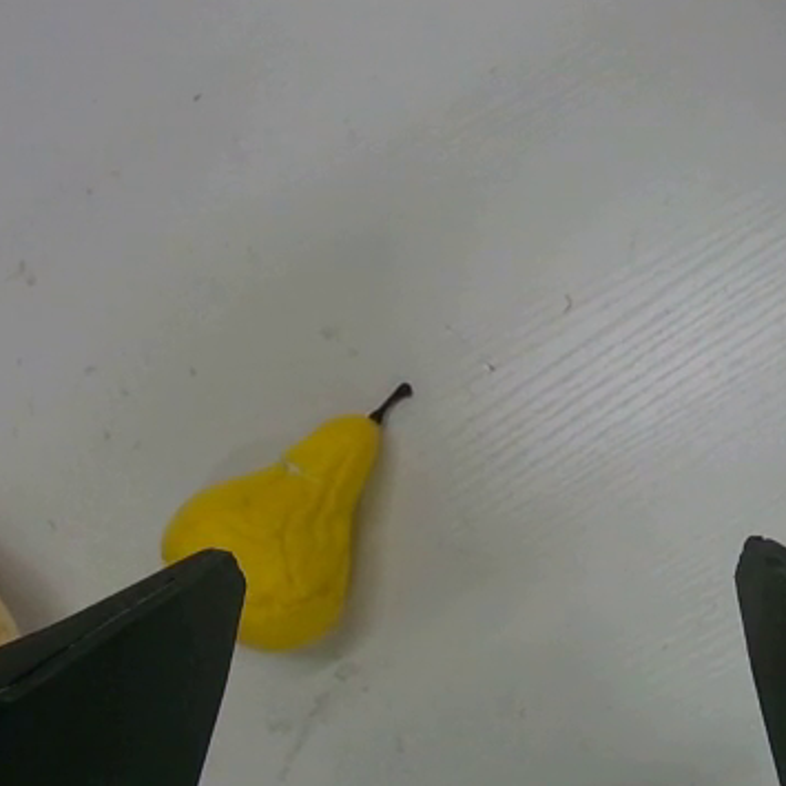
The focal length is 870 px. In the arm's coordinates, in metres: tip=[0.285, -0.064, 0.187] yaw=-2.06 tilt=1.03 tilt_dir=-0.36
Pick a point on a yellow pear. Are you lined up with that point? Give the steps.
Yellow pear: at (282, 516)
Spot straight below the gripper: (604, 570)
Gap right in the picture ≈ -0.100 m
Gap up in the picture ≈ 0.019 m
Picture right, in the arm's axes = (cos(yaw), sin(yaw)) = (cos(-2.06), sin(-2.06)) = (-0.470, -0.883)
Picture up, in the arm's axes = (-sin(yaw), cos(yaw)) = (0.883, -0.470)
Move = gap right × picture right + gap up × picture up = -0.100 × (-0.470, -0.883) + 0.019 × (0.883, -0.470) = (0.064, 0.079) m
Goal = tip + move = (0.285, -0.064) + (0.064, 0.079) = (0.349, 0.015) m
Distance to move = √(0.064² + 0.079²) = 0.102 m
Lined up (within 0.02 m)? 0.102 ≥ 0.02, so no
